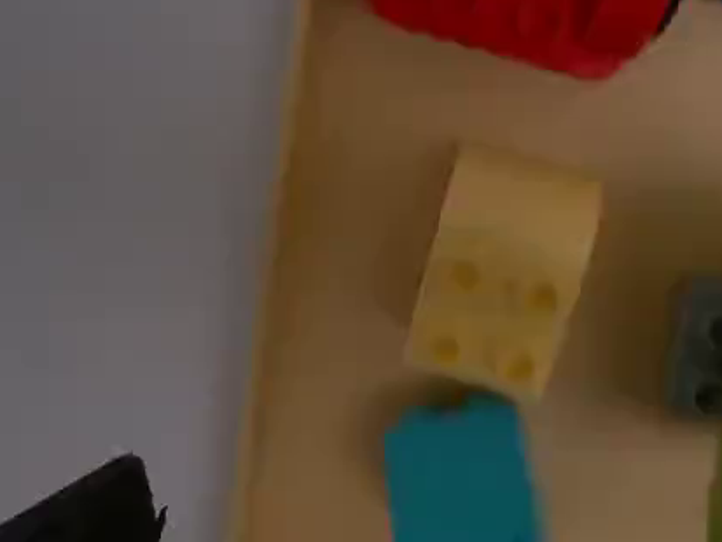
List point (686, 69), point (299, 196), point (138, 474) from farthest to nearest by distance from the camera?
point (299, 196) → point (686, 69) → point (138, 474)

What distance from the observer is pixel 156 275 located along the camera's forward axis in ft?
0.59

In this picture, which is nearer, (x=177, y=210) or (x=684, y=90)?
(x=684, y=90)

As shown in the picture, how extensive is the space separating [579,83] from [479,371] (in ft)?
0.22

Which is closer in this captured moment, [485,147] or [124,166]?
[485,147]

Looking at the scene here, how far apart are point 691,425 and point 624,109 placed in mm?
81

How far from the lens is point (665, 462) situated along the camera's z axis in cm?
16.7

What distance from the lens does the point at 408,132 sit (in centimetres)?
15.4

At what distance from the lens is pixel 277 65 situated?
15.8 centimetres

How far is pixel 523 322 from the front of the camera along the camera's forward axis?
0.14 m

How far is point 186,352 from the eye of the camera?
7.33 inches

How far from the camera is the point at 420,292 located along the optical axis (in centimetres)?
14.7

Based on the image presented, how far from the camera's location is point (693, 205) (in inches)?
5.79

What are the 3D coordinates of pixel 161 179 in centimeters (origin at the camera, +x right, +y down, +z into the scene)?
(-4.8, -2.2, 17.3)

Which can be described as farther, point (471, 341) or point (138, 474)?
point (471, 341)

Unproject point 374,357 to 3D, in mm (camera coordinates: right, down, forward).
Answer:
(4, 22, 173)

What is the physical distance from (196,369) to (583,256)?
105mm

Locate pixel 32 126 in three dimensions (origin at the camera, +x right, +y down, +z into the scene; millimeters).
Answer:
(-79, -35, 176)

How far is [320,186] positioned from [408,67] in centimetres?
3.4

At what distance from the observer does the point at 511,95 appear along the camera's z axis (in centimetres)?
14.7

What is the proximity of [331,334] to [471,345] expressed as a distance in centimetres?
4.1

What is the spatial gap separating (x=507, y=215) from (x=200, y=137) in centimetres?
7.7

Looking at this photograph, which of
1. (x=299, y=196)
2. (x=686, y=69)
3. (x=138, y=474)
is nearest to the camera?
(x=138, y=474)
